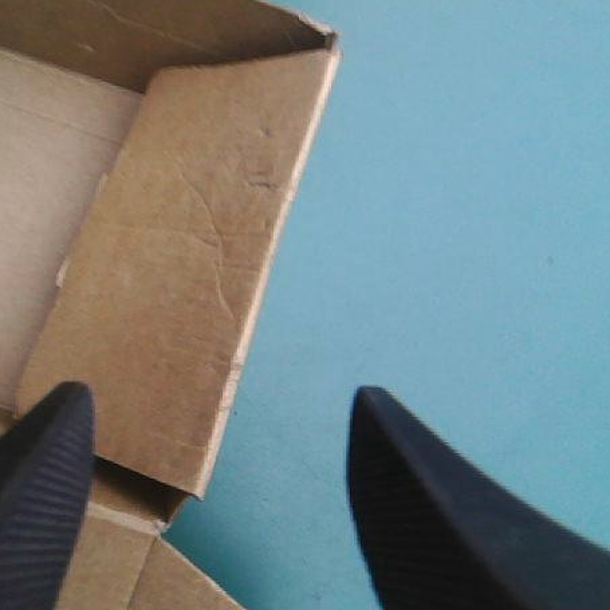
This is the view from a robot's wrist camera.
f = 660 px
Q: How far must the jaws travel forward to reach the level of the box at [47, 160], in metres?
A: 0.230 m
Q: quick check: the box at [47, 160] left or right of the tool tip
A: Left
